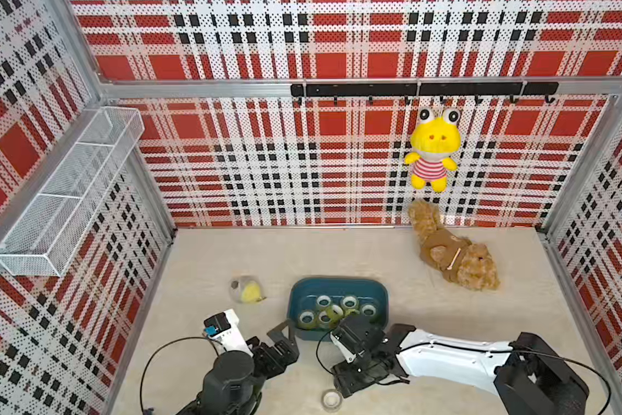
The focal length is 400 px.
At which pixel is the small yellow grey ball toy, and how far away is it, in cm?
(249, 289), 102.8 cm
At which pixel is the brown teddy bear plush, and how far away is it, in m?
(462, 262), 1.043 m
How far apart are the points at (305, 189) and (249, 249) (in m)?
0.242
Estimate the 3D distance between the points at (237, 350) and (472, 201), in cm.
89.4
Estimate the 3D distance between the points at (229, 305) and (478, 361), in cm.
71.3
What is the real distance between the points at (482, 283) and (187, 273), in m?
0.804
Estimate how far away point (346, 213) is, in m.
1.279
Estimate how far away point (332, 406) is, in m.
0.881
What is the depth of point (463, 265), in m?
1.034
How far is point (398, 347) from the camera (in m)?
0.640
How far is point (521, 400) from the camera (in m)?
0.476
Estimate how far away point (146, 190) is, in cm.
111.9
